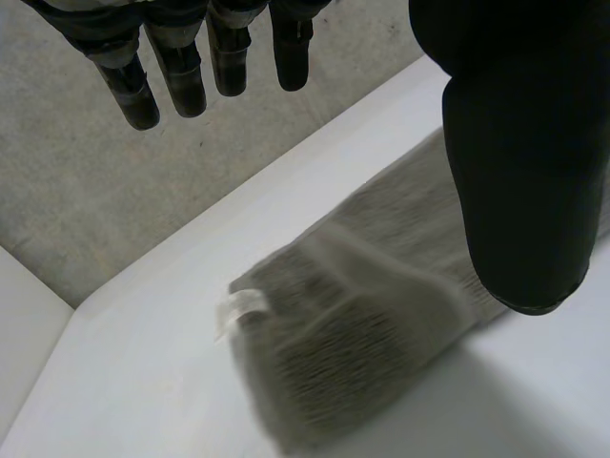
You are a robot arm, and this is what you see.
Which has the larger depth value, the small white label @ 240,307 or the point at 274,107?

the point at 274,107

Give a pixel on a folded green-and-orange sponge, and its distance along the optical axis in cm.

folded green-and-orange sponge not visible

